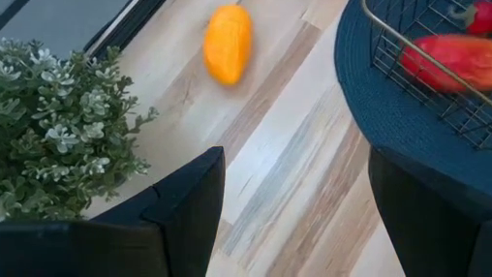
fingertips → the bushy potted plant ... 21.3 centimeters.
